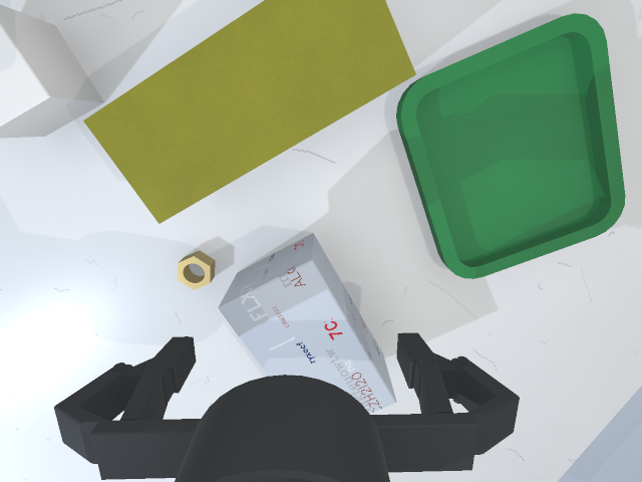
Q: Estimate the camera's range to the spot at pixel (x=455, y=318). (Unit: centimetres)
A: 22.6 cm
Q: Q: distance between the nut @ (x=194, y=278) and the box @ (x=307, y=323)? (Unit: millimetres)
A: 82 mm
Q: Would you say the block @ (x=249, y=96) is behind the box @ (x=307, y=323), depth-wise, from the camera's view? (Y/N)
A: N
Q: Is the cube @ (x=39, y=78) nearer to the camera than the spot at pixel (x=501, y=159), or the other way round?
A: The cube @ (x=39, y=78)
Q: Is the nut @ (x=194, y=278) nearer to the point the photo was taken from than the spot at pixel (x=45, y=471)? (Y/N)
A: Y
